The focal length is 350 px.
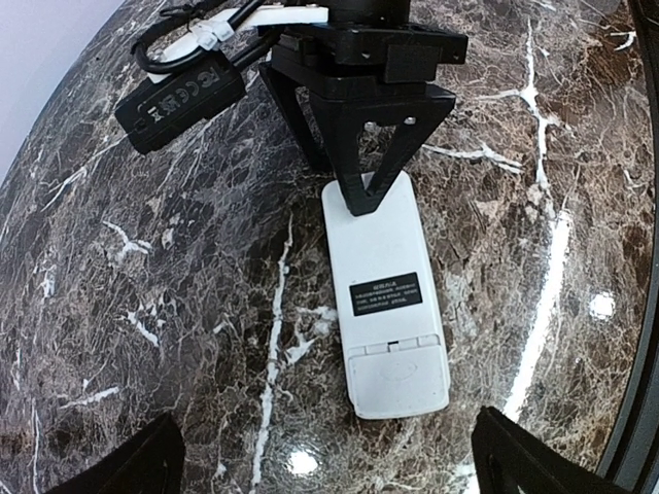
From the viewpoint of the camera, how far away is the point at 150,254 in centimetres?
24.9

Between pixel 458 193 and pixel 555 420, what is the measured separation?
5.93 inches

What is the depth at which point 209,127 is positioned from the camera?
27.1 centimetres

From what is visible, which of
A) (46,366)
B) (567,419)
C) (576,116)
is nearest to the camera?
(567,419)

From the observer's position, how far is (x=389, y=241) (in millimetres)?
191

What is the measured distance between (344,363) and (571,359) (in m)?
0.136

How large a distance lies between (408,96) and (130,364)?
25.1 centimetres

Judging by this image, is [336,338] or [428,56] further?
[336,338]

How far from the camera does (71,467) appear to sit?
214 millimetres

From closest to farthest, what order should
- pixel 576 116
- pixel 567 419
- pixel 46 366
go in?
pixel 567 419, pixel 576 116, pixel 46 366

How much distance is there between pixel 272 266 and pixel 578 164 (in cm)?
21.9

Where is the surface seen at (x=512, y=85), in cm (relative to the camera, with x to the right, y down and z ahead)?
(14.4, -12.2, 21.9)

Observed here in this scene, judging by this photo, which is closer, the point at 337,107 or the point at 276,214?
the point at 337,107

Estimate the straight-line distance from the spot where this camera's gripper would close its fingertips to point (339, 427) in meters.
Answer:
0.105

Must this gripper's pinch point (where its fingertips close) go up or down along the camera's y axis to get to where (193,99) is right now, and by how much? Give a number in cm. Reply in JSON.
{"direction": "up", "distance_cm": 11.2}

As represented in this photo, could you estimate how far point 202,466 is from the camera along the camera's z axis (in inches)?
7.64

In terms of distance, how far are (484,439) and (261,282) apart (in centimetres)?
16.5

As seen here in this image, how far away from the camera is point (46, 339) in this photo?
0.256 m

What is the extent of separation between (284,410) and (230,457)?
0.169ft

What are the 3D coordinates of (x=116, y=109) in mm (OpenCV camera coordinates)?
(-79, -53, 113)

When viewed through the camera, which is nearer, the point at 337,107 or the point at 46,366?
the point at 337,107

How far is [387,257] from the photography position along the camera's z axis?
0.188m

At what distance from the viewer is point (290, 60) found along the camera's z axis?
0.144m

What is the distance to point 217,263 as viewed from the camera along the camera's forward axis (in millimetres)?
232

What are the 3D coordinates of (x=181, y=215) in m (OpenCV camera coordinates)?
(-0.105, -0.025, 0.252)

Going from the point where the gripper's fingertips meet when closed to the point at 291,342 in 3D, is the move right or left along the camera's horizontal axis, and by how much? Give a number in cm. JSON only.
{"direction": "left", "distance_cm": 2.0}

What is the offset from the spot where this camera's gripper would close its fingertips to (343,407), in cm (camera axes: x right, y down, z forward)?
(1.0, 3.6, 9.5)
